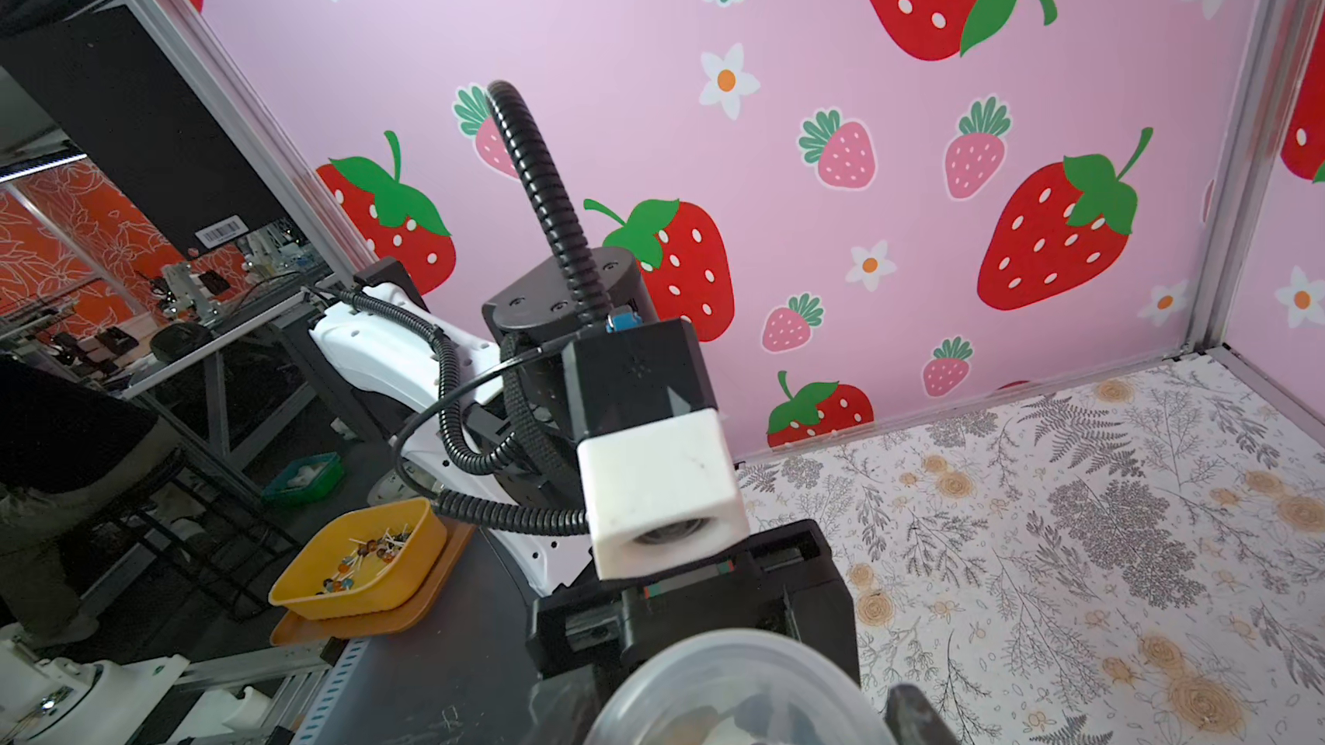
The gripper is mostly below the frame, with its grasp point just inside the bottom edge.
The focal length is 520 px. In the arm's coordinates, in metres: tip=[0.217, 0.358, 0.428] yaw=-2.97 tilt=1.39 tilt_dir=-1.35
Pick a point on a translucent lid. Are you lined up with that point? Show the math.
Translucent lid: at (664, 733)
Spot straight below the gripper: below the image
Offset right in the image ≈ -0.013 m
Offset up in the image ≈ -0.001 m
Image right, in the arm's axes = (cos(yaw), sin(yaw)) = (cos(-2.97), sin(-2.97)) = (-0.985, -0.171)
Image up, in the arm's axes = (-sin(yaw), cos(yaw)) = (0.171, -0.985)
Move = offset right · image right + offset up · image up = -0.013 · (-0.985, -0.171) + (-0.001) · (0.171, -0.985) = (0.013, 0.003) m
Target = tip + move = (0.217, 0.358) + (0.013, 0.003) = (0.230, 0.361) m
Length of the move = √(0.013² + 0.003²) = 0.013 m
Lined up (within 0.02 m)? 0.013 < 0.02, so yes
